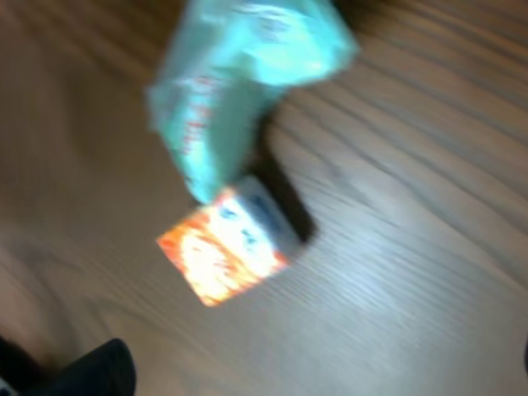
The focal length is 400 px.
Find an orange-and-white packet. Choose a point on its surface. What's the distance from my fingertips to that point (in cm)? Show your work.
Where the fingertips would meet: pixel (316, 363), depth ≈ 9.5 cm
Orange-and-white packet: pixel (232, 244), depth ≈ 21.5 cm
Forward = object depth − fingertip depth = 21.5 − 9.5 = 12.0 cm
Right of the fingertips ≈ -4.6 cm
Down from the fingertips ≈ -2.0 cm
Distance = √(forward² + right² + down²) = √(12.0² + (-4.6)² + (-2.0)²) = 13.0 cm
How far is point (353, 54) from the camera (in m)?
0.18
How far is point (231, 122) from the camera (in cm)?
18.4
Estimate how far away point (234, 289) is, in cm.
22.9
